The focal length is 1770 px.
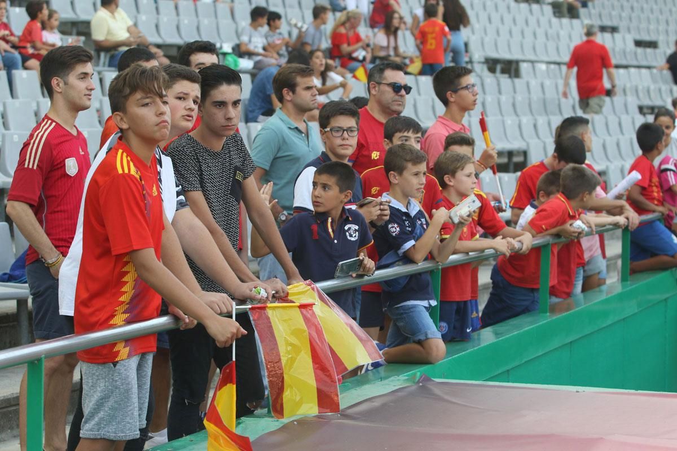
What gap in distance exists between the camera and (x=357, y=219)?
7857mm

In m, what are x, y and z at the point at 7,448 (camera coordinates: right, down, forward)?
(-1.51, 1.02, 8.11)

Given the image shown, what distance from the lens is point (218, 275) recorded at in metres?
5.97

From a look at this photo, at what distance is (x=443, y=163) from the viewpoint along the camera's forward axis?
373 inches

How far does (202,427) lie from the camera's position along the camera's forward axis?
724 cm

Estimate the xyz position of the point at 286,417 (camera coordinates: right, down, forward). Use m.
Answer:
(-0.18, 0.66, 6.06)

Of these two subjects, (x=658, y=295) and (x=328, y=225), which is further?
(x=658, y=295)

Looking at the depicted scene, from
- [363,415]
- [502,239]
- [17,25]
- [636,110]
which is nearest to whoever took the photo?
[363,415]

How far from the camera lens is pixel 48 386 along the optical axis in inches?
255

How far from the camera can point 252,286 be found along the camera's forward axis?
603cm

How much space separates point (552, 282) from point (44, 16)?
351 inches

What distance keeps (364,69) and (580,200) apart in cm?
1271

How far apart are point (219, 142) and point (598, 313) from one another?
5.11m

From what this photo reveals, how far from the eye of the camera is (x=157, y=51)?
18661mm

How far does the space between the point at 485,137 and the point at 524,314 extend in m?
1.22

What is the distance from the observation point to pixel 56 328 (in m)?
6.69

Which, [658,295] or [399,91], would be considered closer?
[399,91]

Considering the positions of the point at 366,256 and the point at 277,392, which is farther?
the point at 366,256

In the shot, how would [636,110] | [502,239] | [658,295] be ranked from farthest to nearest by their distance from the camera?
[636,110] → [658,295] → [502,239]

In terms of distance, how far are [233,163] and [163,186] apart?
1169 millimetres

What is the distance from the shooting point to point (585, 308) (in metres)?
11.0

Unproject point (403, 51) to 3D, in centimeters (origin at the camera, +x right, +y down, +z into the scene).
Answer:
(101, -269, 2736)

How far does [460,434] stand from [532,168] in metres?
6.35
